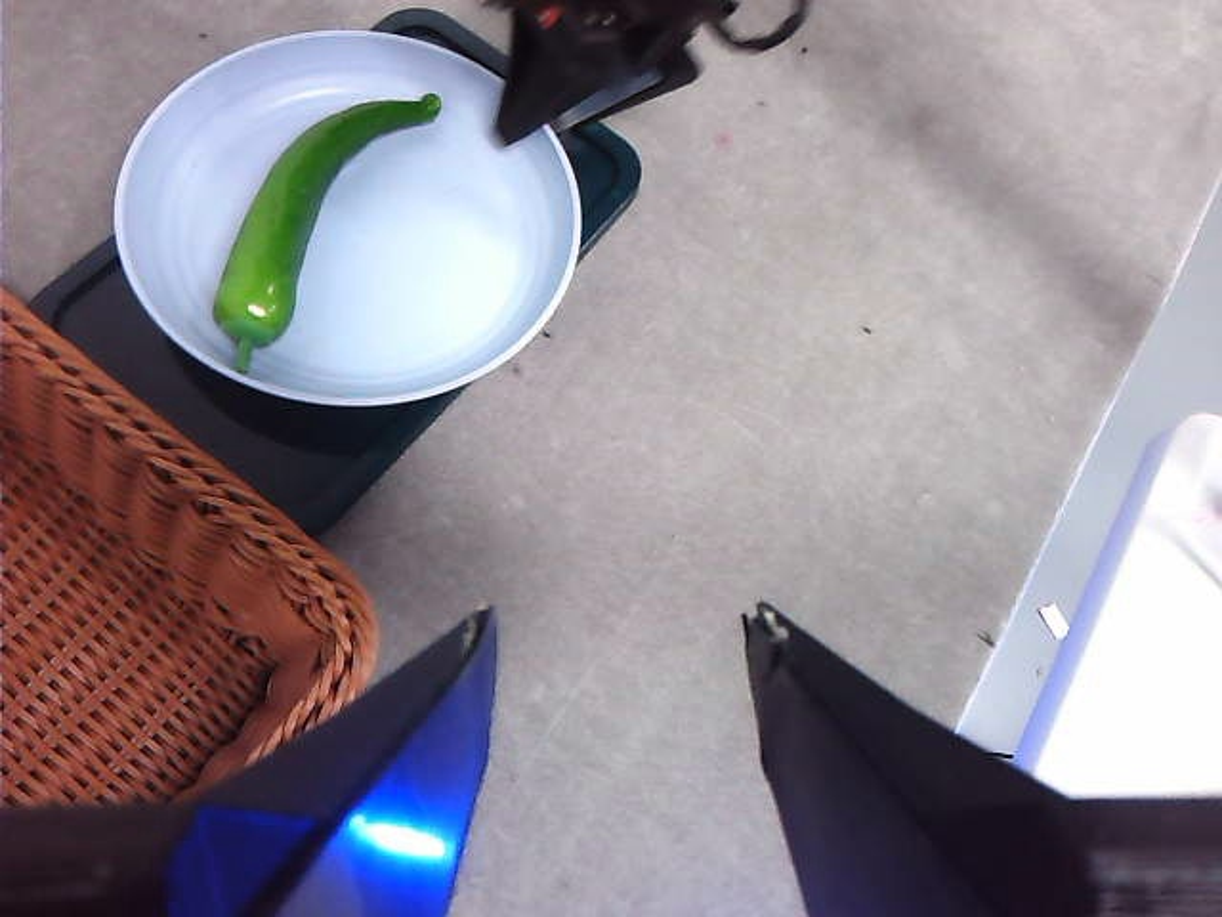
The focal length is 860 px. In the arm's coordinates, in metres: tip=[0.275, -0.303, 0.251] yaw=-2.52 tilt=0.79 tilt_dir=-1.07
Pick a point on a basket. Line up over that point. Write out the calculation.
Basket: pixel (134, 595)
Spot straight below the gripper: (553, 770)
Gap right in the picture ≈ -0.164 m
Gap up in the picture ≈ 0.062 m
Picture right, in the arm's axes = (cos(yaw), sin(yaw)) = (cos(-2.52), sin(-2.52)) = (-0.813, -0.582)
Picture up, in the arm's axes = (-sin(yaw), cos(yaw)) = (0.582, -0.813)
Move = gap right × picture right + gap up × picture up = -0.164 × (-0.813, -0.582) + 0.062 × (0.582, -0.813) = (0.169, 0.045) m
Goal = tip + move = (0.275, -0.303) + (0.169, 0.045) = (0.444, -0.258) m
Distance to move = √(0.169² + 0.045²) = 0.175 m
Lined up already (within 0.02 m)? 0.175 ≥ 0.02, so no
